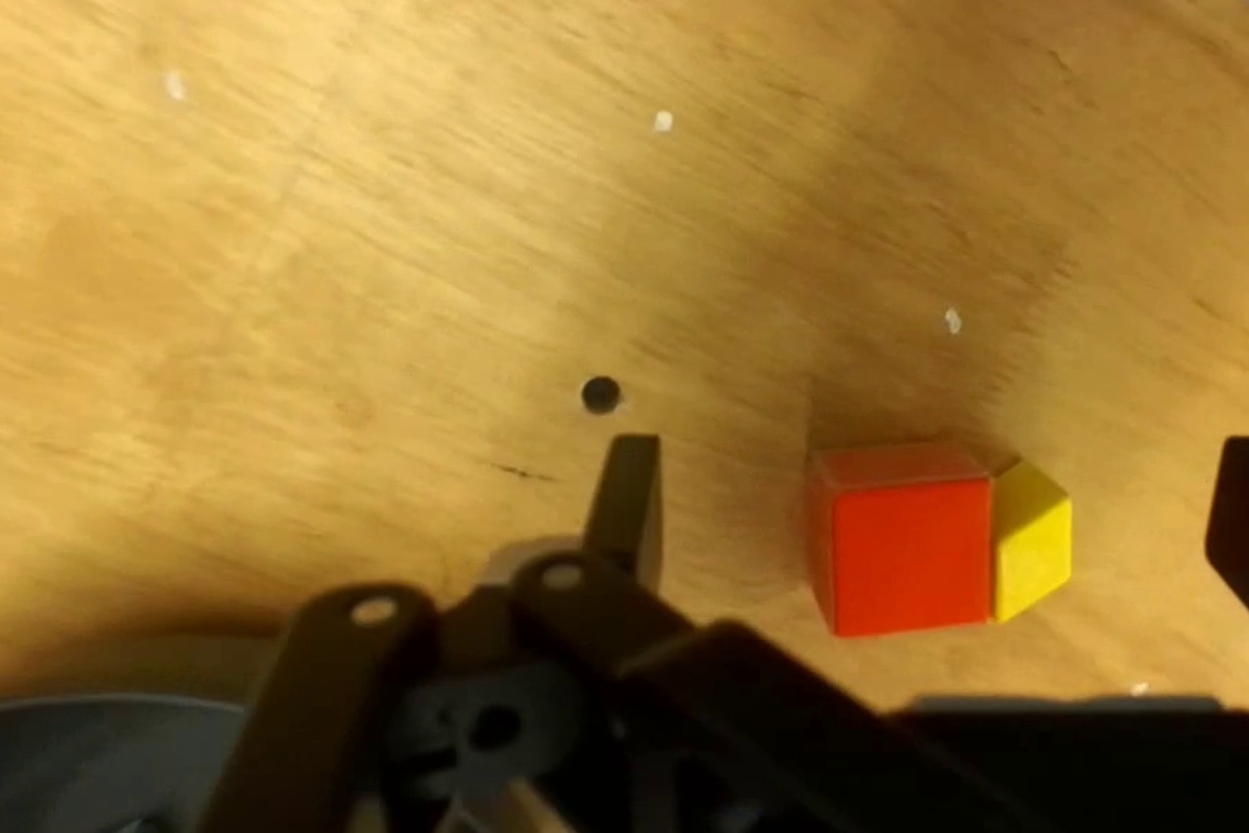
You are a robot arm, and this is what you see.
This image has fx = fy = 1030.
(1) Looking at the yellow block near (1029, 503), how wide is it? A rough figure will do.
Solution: 18 millimetres
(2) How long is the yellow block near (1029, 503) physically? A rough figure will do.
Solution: 34 millimetres
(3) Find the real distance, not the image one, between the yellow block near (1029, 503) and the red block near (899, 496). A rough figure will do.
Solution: 35 millimetres
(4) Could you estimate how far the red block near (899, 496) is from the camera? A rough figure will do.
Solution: 226 millimetres
